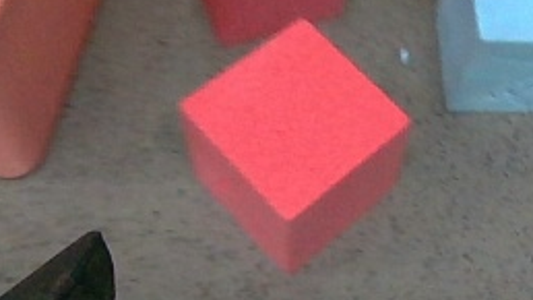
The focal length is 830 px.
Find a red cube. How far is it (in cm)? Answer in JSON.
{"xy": [296, 141], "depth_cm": 28.3}
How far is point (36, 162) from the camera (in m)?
0.321
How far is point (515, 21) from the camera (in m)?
0.320
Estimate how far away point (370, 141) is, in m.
0.286
